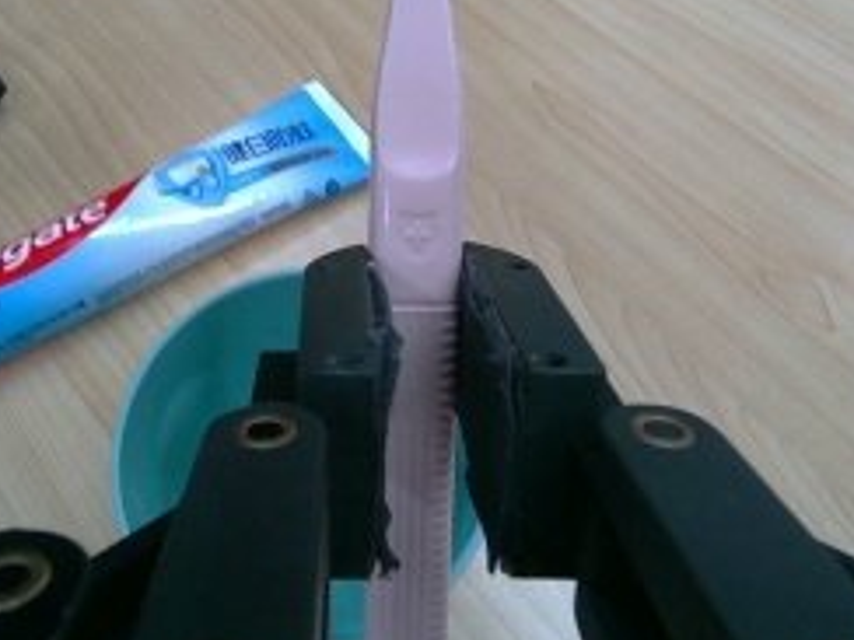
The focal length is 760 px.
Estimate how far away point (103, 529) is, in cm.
26.1
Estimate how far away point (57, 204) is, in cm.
33.0
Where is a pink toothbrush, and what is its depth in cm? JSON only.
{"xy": [418, 96], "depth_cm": 8.7}
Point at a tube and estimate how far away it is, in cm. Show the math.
Location: (281, 162)
Edges: (86, 203), (129, 291)
Span in pixels = √((129 - 86)² + (291 - 203)²) = 98 px
Real span ≈ 3.7 cm
Distance from the camera = focal length · real span / span in pixels = 760 · 3.7 / 98 = 28.7 cm
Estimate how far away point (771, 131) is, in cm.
32.1
